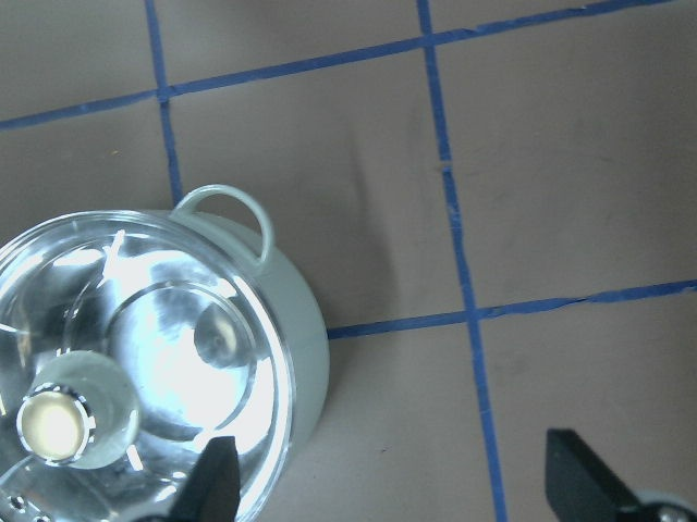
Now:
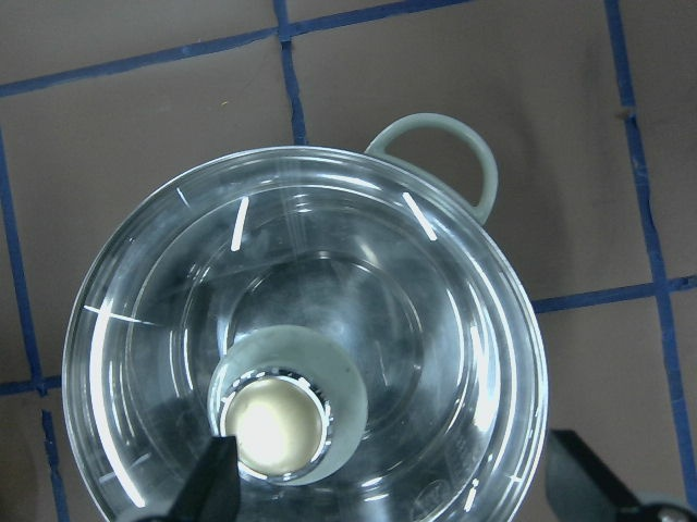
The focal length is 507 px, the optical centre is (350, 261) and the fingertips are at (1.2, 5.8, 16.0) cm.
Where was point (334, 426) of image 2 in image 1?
[102, 433]
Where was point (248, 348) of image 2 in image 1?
[54, 365]
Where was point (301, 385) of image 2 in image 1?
[75, 401]
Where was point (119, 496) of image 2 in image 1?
out of view
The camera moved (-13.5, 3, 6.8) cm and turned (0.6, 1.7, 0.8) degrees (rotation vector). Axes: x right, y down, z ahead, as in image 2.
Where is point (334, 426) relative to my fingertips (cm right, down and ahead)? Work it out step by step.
Same point in image 1: (102, 433)
Lens distortion: small
Without the rotation = (102, 433) rotated by (-0.6, -1.7, -0.8) degrees = (85, 445)
Disparity in x = 85 − 334 = -249 px
Pixels from centre = 85 − 350 = -265 px
Depth = (focal length × move right − pixels from centre × move ahead) ÷ disparity = (507 × (-13.5) − (-265) × 6.8) ÷ (-249) = (-6844.5 − (-1802)) ÷ (-249) = -5042.5 ÷ (-249) = 20.3 cm
Right of the camera = (x − centre x) × depth ÷ focal length = (334 − 350) × 20.3 ÷ 507 = -0.6 cm
Down from the camera = (y − centre y) × depth ÷ focal length = (426 − 261) × 20.3 ÷ 507 = 6.6 cm
Offset = (right, down, depth) − fingertips = (-0.6, 6.6, 20.3) − (1.2, 5.8, 16.0) = (-1.8, 0.8, 4.3) cm
Is that point where the fingertips would close? no
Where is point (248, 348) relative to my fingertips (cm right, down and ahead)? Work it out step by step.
Same point in image 1: (54, 365)
Lens distortion: small
Without the rotation = (54, 365) rotated by (-0.6, -1.7, -0.8) degrees = (34, 377)
Disparity in x = 34 − 248 = -214 px
Pixels from centre = 34 − 350 = -316 px
Depth = (focal length × move right − pixels from centre × move ahead) ÷ disparity = (507 × (-13.5) − (-316) × 6.8) ÷ (-214) = (-6844.5 − (-2148.8)) ÷ (-214) = -4695.7 ÷ (-214) = 21.9 cm
Right of the camera = (x − centre x) × depth ÷ focal length = (248 − 350) × 21.9 ÷ 507 = -4.4 cm
Down from the camera = (y − centre y) × depth ÷ focal length = (348 − 261) × 21.9 ÷ 507 = 3.8 cm
Offset = (right, down, depth) − fingertips = (-4.4, 3.8, 21.9) − (1.2, 5.8, 16.0) = (-5.6, -2.0, 5.9) cm
Is that point where the fingertips would close? no
